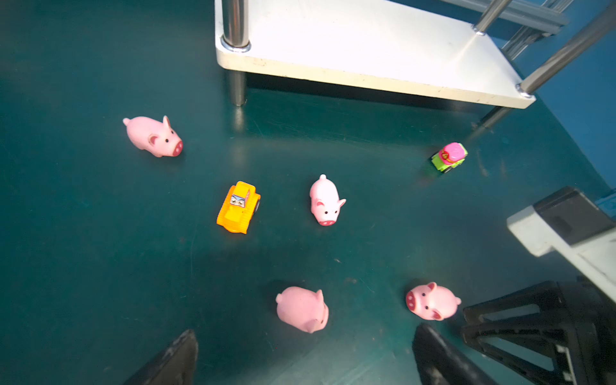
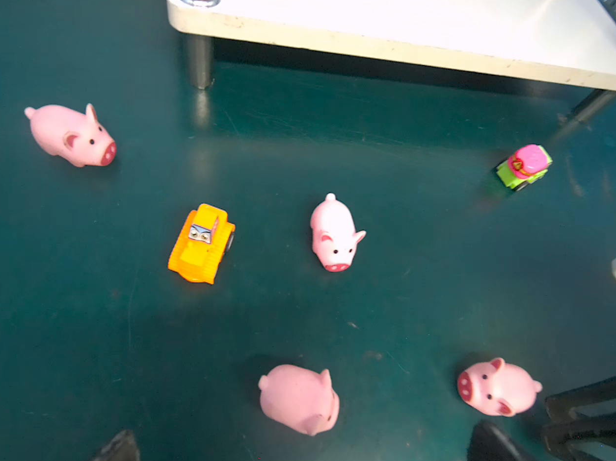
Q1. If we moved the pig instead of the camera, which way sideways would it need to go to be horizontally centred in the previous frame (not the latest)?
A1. right

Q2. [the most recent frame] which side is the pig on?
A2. left

